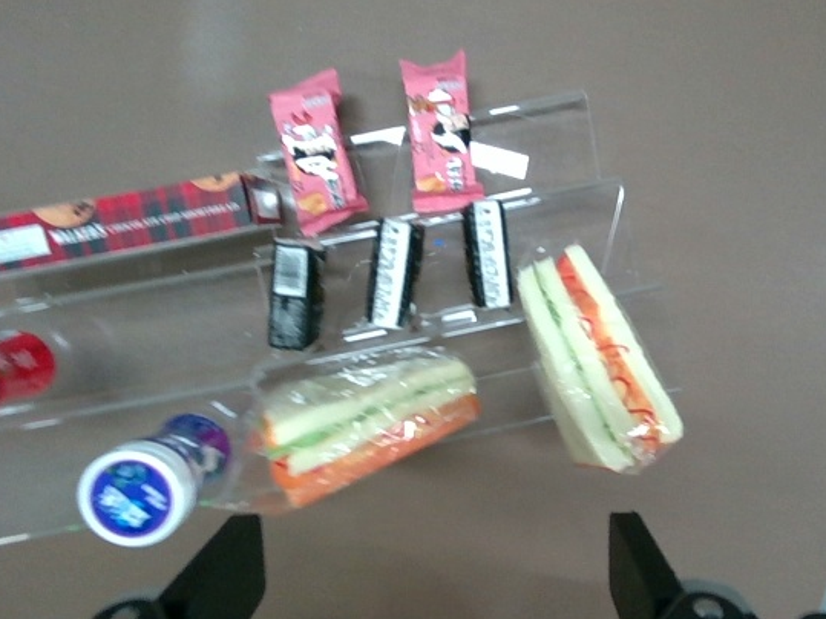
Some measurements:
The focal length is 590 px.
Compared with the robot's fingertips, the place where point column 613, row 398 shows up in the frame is higher.
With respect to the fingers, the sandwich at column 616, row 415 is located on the right.
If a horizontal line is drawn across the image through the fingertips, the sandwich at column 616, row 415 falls above it.
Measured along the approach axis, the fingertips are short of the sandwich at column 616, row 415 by 6 in.
